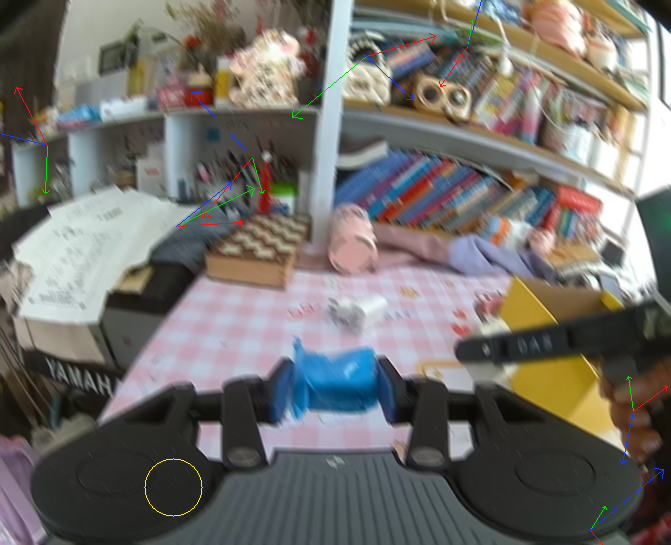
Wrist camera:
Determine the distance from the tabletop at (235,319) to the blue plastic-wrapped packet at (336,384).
Close to 0.349 m.
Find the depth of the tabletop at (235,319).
It's about 0.443 m away.
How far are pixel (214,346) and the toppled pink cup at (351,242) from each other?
Close to 0.298 m.
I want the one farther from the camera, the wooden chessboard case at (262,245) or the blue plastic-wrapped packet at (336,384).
The wooden chessboard case is further.
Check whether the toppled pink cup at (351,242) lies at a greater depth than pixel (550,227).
no
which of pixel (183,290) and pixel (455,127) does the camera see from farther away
Probably pixel (455,127).
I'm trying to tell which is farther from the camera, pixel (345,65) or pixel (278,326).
That would be pixel (345,65).
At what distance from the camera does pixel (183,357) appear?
That's 0.360 m.
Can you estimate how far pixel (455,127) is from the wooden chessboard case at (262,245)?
The distance is about 0.502 m.
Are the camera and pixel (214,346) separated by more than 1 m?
no
